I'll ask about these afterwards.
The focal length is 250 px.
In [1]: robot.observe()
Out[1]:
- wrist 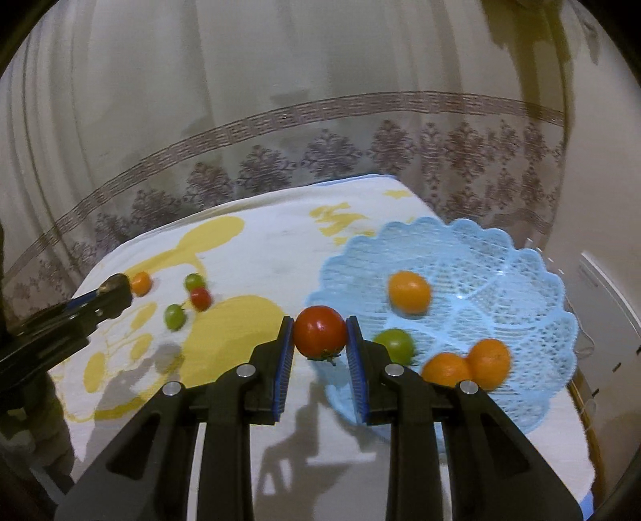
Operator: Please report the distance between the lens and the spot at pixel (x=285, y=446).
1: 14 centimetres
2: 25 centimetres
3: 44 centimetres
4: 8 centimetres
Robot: 1
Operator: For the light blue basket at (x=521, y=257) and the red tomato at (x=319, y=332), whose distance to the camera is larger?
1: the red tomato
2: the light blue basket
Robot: 2
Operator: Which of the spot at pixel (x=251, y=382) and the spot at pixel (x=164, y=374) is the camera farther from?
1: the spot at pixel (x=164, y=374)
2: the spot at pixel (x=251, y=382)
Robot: 1
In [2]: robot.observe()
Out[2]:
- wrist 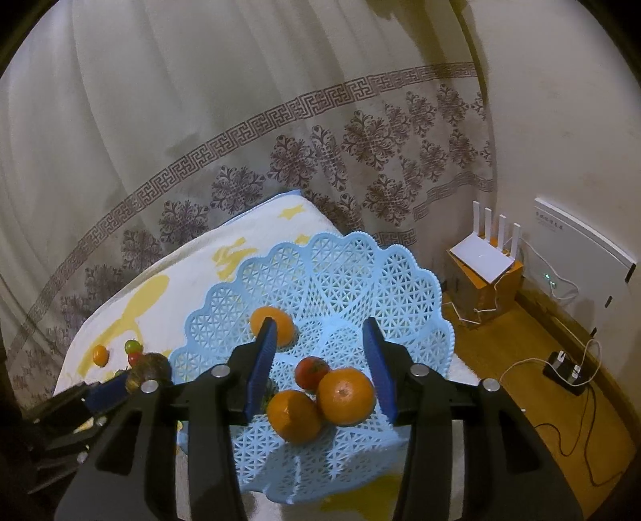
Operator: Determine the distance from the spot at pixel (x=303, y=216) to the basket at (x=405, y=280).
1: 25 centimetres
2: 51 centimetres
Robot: 1
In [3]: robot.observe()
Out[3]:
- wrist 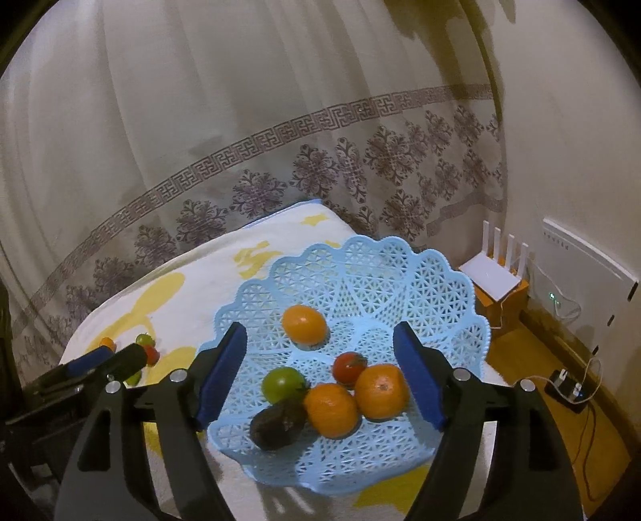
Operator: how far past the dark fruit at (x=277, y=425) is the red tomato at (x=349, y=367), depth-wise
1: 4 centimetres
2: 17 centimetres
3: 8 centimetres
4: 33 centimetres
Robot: 1
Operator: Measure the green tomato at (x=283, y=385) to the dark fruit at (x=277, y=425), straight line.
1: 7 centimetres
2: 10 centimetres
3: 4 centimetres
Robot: 3
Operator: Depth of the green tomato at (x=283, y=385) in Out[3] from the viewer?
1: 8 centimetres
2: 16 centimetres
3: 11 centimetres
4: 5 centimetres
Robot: 2
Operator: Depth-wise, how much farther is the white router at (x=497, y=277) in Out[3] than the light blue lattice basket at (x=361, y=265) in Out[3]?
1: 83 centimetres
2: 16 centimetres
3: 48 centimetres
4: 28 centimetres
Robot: 3
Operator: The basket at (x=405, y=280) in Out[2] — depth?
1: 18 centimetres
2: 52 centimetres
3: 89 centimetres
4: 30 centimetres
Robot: 1
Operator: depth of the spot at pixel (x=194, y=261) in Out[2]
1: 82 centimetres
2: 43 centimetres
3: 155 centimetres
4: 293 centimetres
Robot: 2
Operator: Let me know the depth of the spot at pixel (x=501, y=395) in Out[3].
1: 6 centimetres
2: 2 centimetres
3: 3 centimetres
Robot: 1
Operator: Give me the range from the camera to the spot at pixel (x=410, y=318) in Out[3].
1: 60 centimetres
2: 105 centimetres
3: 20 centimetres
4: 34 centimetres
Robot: 3
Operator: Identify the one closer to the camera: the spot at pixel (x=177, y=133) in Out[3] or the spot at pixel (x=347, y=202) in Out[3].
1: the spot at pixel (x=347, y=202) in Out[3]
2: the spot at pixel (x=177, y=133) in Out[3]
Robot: 2
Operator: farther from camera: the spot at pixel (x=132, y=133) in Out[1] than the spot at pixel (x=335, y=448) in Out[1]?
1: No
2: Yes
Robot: 2
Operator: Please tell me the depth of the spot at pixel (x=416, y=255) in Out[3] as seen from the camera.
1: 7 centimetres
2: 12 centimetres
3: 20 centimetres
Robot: 3
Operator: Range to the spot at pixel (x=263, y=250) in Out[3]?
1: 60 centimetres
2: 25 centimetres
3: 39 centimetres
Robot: 3
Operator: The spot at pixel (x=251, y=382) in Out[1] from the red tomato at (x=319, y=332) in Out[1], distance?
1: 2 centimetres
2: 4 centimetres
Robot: 2
